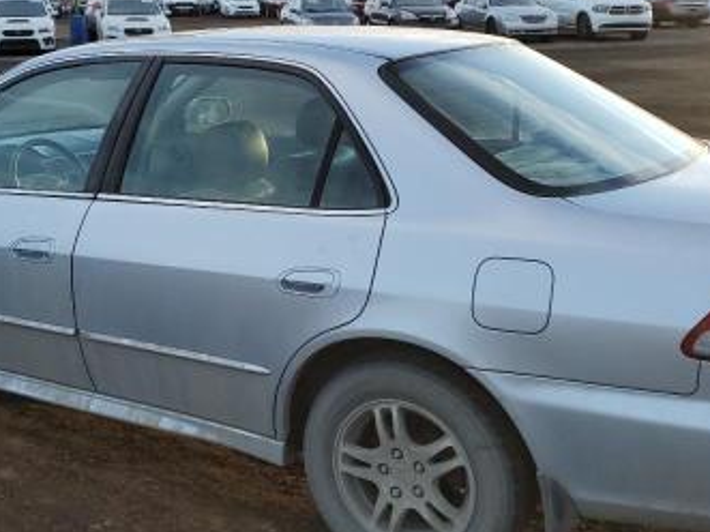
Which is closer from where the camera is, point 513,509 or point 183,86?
point 513,509

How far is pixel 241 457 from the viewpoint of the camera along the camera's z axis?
3.96 metres

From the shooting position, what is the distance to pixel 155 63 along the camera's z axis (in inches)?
141

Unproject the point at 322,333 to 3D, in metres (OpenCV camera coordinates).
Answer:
(-0.09, 0.19, 3.03)

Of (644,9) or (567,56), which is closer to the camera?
(567,56)

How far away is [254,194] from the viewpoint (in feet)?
10.8

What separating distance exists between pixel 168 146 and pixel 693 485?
6.20 ft

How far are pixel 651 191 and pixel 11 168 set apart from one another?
88.6 inches

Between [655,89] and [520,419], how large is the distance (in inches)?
578

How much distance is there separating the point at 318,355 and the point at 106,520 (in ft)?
3.22

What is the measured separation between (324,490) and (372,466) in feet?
0.63

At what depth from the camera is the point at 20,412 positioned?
4.33 m

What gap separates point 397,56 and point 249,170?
0.57 m

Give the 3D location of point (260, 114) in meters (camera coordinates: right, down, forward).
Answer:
(-0.30, -0.47, 3.38)

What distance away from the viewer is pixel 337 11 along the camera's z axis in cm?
2622

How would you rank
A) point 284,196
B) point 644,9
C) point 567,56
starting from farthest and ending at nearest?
point 644,9, point 567,56, point 284,196

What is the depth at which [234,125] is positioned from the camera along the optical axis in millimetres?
3441

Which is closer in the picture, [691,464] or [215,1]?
[691,464]

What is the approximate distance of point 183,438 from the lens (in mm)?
4094

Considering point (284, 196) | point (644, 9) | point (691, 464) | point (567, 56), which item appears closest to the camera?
point (691, 464)

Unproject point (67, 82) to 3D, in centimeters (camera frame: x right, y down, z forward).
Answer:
(-103, -66, 383)

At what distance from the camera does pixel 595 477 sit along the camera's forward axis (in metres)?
2.77

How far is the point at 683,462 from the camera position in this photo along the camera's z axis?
266 centimetres
